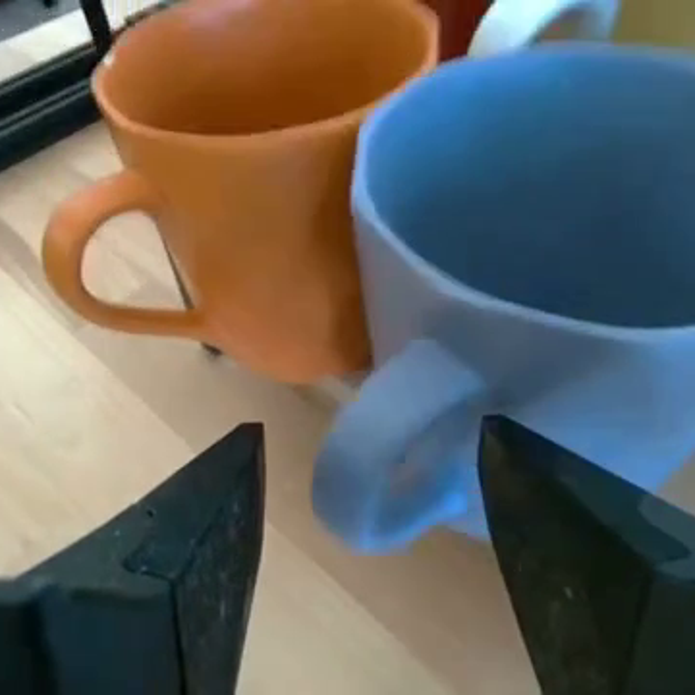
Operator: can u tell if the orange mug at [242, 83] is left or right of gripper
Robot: Left.
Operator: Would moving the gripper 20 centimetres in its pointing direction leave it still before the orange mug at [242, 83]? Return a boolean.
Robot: False
